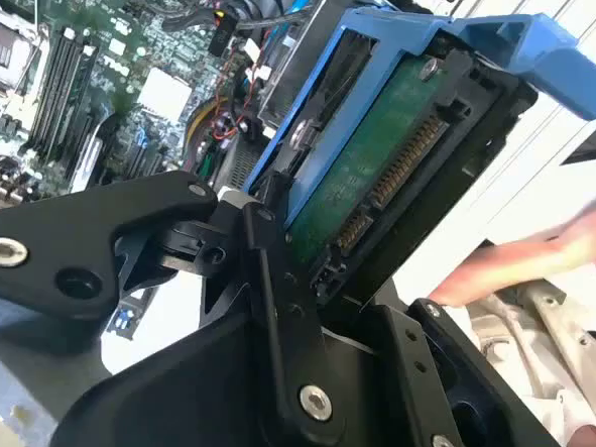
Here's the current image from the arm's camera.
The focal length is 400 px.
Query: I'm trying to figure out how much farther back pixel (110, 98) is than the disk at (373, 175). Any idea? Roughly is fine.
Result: 0.32 meters
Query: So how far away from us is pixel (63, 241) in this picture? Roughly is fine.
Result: 0.07 meters
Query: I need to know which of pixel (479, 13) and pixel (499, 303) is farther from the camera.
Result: Pixel (499, 303)
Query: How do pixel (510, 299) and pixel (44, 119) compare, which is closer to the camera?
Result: Pixel (44, 119)
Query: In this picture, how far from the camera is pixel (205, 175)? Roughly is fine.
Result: 0.44 meters
